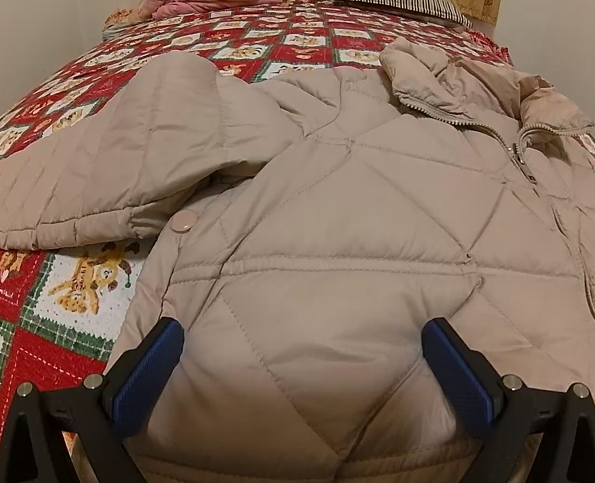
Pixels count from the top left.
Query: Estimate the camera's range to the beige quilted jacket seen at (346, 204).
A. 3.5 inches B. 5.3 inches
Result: B
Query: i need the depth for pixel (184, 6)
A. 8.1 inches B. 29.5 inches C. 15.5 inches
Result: B
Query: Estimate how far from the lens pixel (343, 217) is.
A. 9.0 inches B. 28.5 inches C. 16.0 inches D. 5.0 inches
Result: D
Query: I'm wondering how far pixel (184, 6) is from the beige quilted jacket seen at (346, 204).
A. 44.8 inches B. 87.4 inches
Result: A
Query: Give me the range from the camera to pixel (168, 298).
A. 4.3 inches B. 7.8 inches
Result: A
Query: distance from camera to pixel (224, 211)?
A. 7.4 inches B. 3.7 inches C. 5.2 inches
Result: C
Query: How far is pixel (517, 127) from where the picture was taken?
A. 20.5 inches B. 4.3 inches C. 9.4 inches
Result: C
